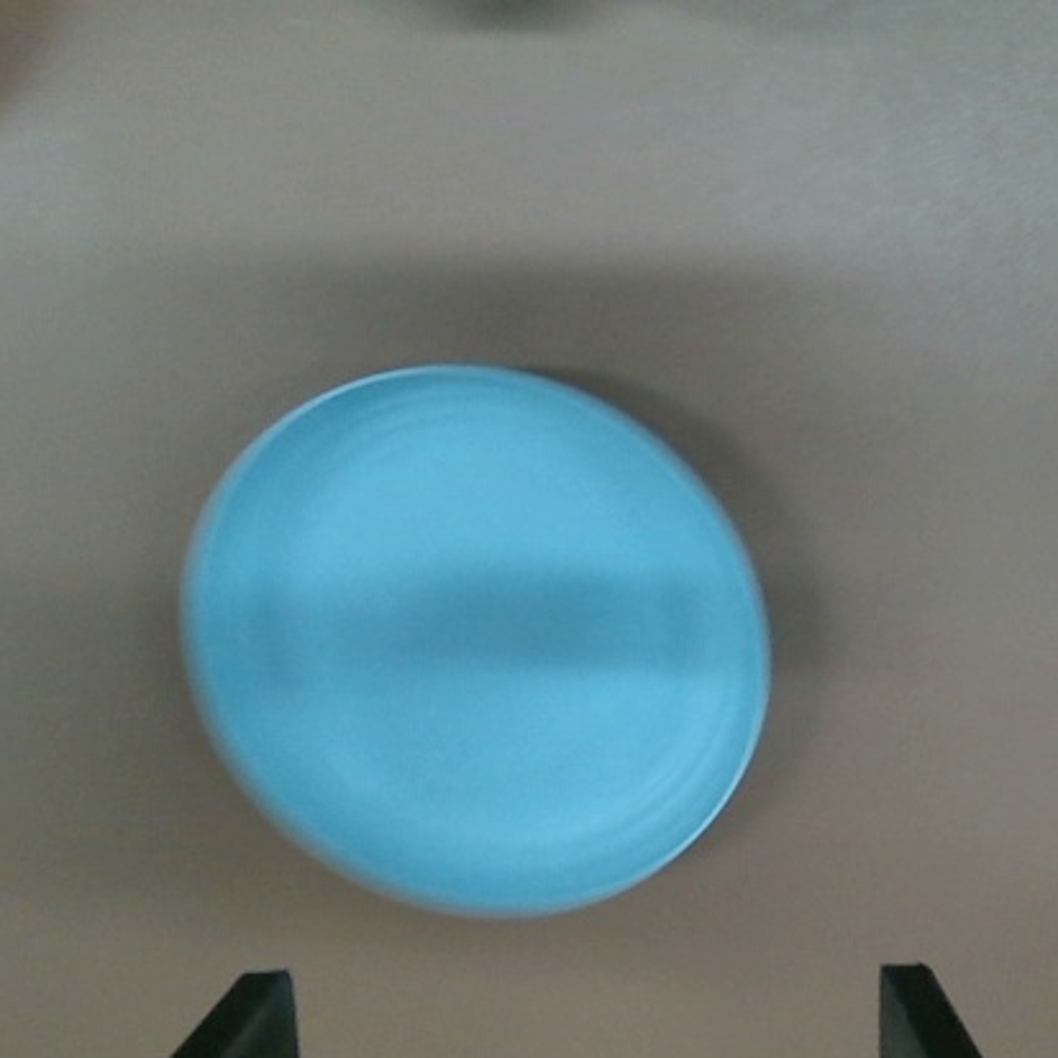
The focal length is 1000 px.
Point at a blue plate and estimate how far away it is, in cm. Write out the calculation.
Location: (477, 641)
Edges: (270, 432), (684, 847)
Size in pixels = √((684 - 270)² + (847 - 432)²) = 586 px
Real size ≈ 20.7 cm
Distance = focal length × real size / size in pixels = 1000 × 20.7 / 586 = 35.3 cm
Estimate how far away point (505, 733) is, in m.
0.367
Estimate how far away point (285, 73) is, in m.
0.297
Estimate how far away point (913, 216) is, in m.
0.294
